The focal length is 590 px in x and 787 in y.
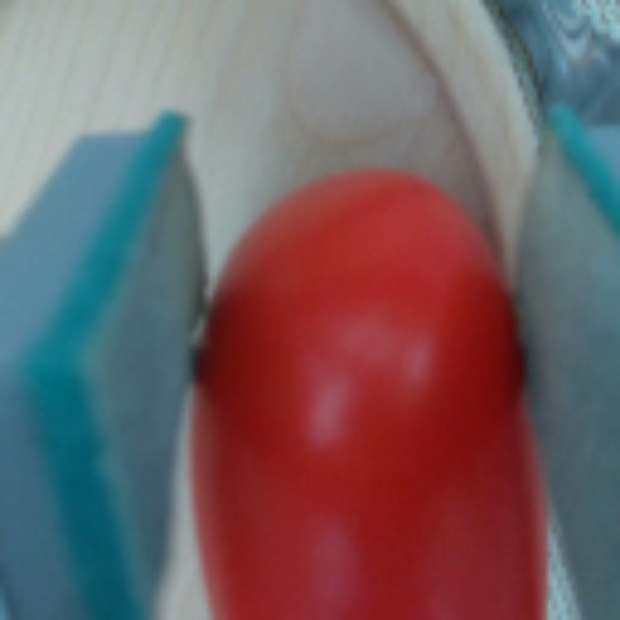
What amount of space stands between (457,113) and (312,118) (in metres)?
0.022

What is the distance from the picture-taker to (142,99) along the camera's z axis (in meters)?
0.095

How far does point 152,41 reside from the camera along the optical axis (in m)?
0.093

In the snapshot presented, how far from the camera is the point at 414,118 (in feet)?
0.301

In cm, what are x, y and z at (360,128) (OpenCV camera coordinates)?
(0.8, -2.2, 9.3)

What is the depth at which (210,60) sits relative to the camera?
3.65 inches

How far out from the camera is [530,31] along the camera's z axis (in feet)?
0.290

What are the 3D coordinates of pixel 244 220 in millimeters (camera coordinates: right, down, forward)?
(-11, -12, 99)

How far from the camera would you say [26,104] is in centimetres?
9.6

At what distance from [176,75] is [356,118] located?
29mm

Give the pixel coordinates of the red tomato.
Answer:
[365, 414]

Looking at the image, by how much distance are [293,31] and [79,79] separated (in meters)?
0.034

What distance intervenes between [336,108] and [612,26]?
0.041 metres

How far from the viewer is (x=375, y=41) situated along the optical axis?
0.293 ft

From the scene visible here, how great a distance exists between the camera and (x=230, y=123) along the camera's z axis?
9.5 cm
